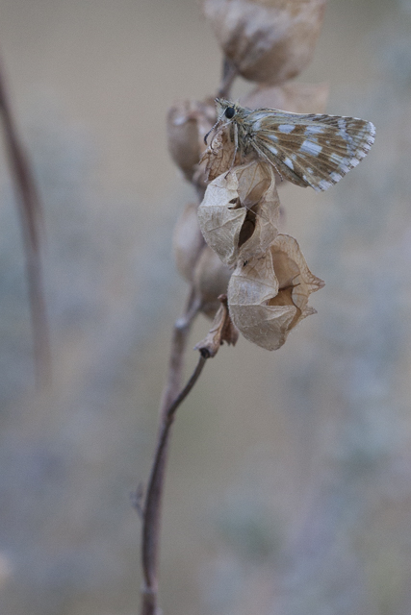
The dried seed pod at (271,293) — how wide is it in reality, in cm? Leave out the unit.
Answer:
0.9
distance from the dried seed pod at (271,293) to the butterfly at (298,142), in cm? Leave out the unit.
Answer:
1.6
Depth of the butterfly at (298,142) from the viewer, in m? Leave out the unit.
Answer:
0.093
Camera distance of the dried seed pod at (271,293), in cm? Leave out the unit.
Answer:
9.1
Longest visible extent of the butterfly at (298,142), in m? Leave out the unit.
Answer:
0.015
